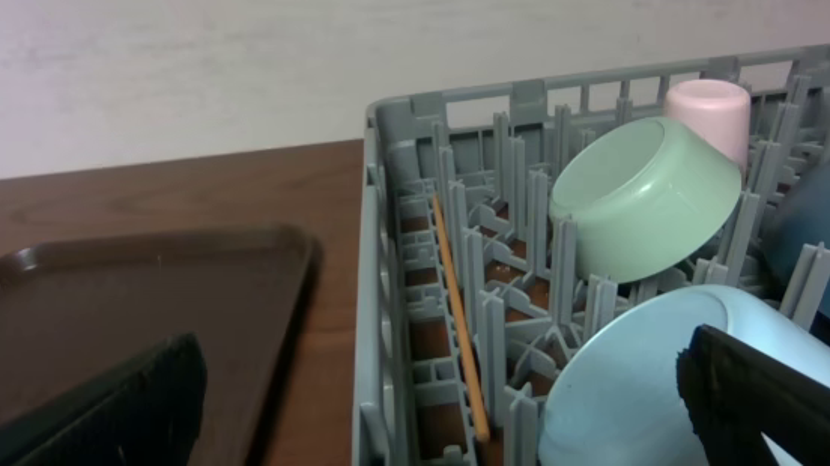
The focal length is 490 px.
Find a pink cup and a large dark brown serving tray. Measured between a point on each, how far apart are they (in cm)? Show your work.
Pink cup: at (707, 102), depth ≈ 35.2 cm
Large dark brown serving tray: at (72, 302), depth ≈ 40.7 cm
Difference across the image ≈ 52.7 cm
Depth difference = 40.7 − 35.2 = 5.5 cm
Straight-line distance = √(difference across the image² + depth difference²) = √(52.7² + 5.5²) = 53.0 cm
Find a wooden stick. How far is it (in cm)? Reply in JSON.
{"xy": [480, 421], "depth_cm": 25.2}
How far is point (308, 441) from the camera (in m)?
0.27
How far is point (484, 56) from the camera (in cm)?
57.6
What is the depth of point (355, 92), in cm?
58.9
